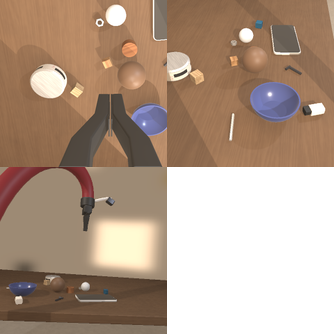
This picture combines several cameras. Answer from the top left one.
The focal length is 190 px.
Query: Tell me how to nudge the arm so it's aiming right at the ball at (x=115, y=15).
Result: right by 10 millimeters / up by 28 millimeters
Query: Relative to the gripper, is the block at (x=77, y=90) on the left? Return a boolean.
Result: true
Query: Estimate the gripper-frame move that brings the fingertips to the nut.
Result: left by 25 millimeters / up by 0 millimeters / forward by 287 millimeters
Query: if the hand moves 460 millimeters straight ahead, does it still fall short of the cube at (x=107, y=62)
Return a boolean.
Result: false
